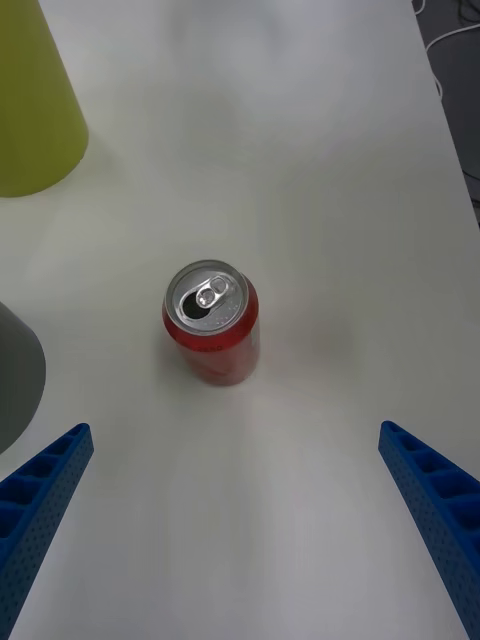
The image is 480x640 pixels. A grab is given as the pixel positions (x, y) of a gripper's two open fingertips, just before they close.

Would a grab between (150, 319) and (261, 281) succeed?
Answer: Yes

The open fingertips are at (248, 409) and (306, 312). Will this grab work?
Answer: No

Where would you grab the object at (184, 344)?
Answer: [[154, 338], [271, 301]]

